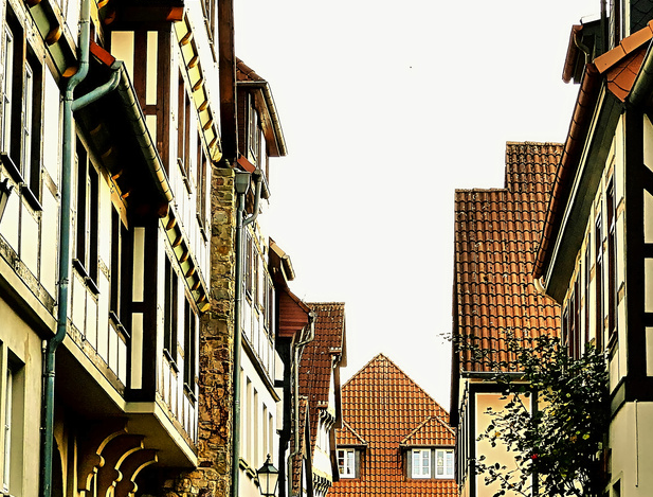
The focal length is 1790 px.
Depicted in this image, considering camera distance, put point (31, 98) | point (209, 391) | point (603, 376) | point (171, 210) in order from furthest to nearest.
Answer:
point (209, 391)
point (171, 210)
point (603, 376)
point (31, 98)

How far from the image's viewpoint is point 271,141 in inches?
1467

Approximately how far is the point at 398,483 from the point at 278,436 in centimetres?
2293

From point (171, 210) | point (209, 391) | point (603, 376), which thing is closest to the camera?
point (603, 376)

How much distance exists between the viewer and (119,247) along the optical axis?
2078cm

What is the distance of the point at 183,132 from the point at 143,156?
15.6 ft

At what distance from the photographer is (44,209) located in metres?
15.8

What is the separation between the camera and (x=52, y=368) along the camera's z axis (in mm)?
16153

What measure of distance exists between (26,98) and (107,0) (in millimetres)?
6260

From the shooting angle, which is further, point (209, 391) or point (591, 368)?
point (209, 391)

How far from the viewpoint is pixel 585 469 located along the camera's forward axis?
1853cm

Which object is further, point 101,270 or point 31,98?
point 101,270

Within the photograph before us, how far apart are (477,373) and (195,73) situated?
13.2 metres

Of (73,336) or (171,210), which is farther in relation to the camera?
(171,210)

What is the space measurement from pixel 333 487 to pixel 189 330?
37.7m

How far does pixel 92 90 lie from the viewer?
57.0ft

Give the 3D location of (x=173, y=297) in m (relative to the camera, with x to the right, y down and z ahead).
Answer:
(-2.00, 0.64, 23.36)

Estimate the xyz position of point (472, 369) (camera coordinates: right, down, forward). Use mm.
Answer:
(2961, 2444, 36107)

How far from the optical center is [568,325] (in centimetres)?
2497

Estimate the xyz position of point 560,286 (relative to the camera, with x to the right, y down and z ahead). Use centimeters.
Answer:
(334, 54, 2551)

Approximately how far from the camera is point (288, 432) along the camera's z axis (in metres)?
42.8

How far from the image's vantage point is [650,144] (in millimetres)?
16905

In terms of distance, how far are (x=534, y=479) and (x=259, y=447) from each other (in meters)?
17.6
